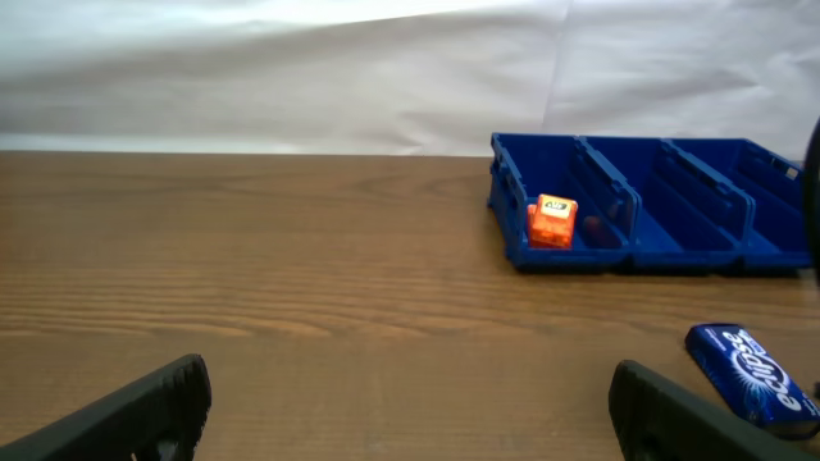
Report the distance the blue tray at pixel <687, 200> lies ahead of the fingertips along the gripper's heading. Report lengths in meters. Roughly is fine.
0.34 m from the fingertips.
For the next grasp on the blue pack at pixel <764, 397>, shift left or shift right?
Hmm, right.
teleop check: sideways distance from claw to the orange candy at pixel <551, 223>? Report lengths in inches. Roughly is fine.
Something like 5 in to the right.
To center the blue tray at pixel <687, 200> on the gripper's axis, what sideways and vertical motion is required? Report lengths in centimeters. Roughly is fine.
It's 27 cm to the right and 9 cm down in the gripper's frame.
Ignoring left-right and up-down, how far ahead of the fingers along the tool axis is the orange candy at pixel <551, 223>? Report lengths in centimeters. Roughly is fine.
Roughly 29 cm.
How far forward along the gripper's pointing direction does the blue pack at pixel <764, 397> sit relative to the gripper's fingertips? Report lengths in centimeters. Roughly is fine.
Estimated 13 cm.
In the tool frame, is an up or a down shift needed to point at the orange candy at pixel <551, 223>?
Go down.
